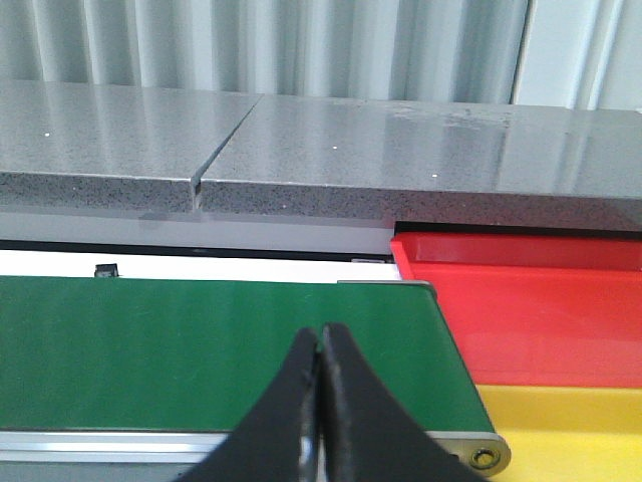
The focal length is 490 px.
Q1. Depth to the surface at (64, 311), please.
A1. 13.4 in.

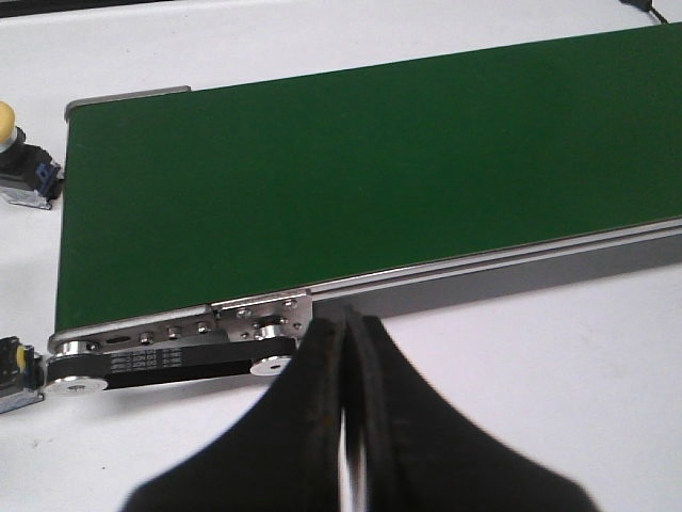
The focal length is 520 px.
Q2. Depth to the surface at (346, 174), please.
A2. 12.2 in.

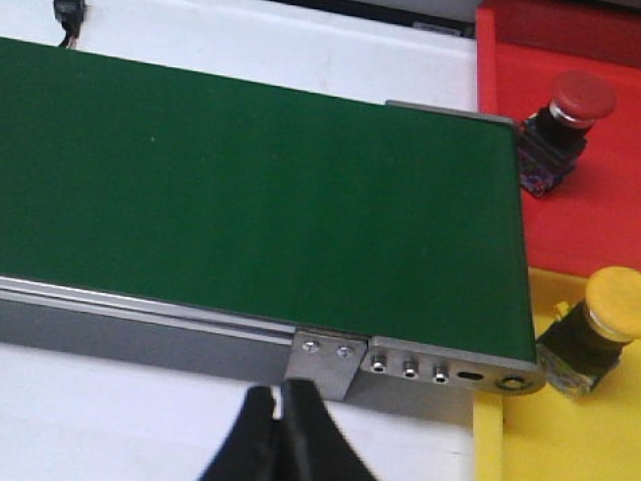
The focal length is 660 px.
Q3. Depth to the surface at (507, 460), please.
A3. 13.5 in.

